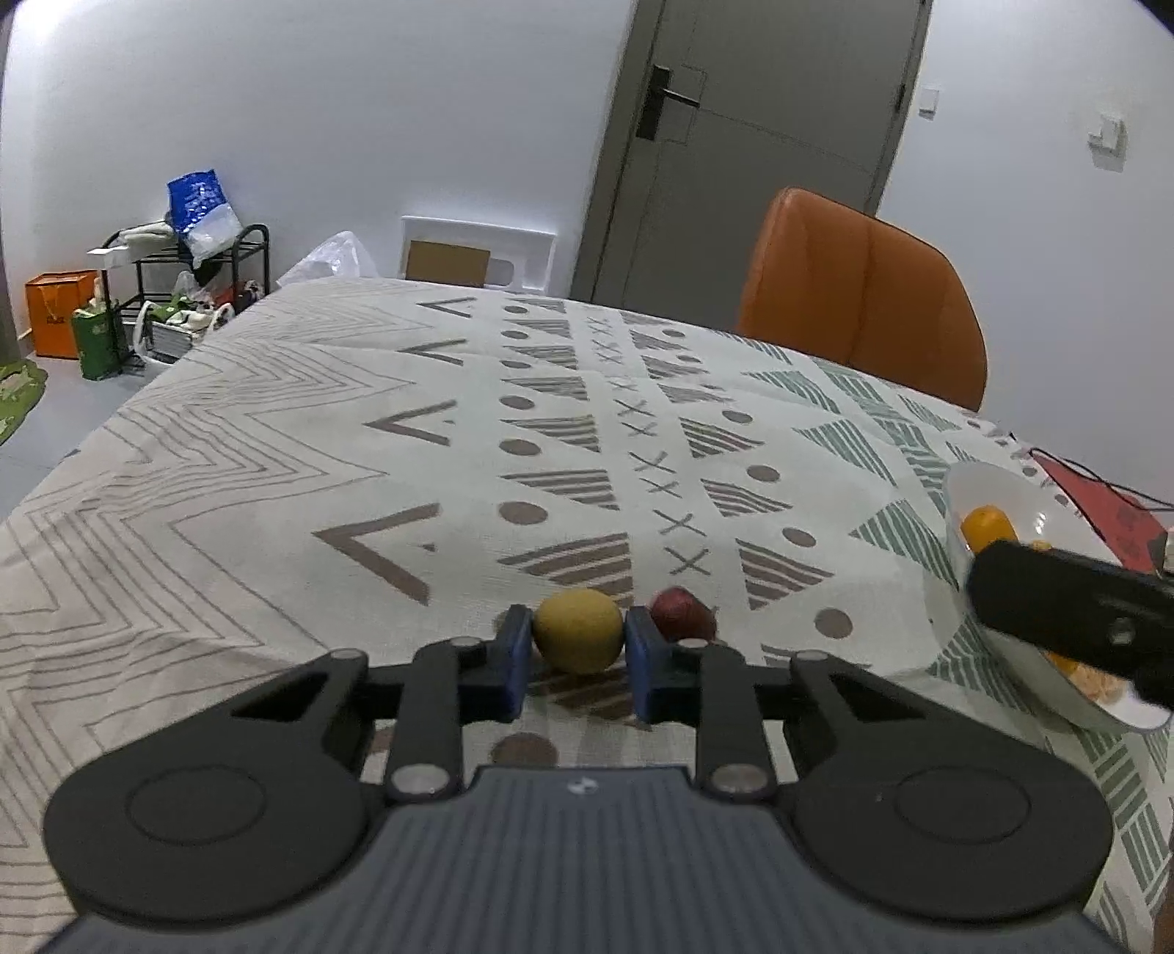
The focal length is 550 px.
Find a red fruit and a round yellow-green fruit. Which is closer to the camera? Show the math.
Red fruit: pixel (679, 614), depth ~ 16.6 cm
Round yellow-green fruit: pixel (577, 624), depth ~ 14.2 cm
Compare the depths: 14.2 < 16.6
Closer: round yellow-green fruit
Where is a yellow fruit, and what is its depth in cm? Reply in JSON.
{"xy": [984, 525], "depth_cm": 22.9}
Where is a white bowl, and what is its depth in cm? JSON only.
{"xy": [1033, 511], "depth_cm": 27.3}
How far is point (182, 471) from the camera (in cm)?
18.7
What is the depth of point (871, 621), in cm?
20.4
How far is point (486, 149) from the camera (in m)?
1.324
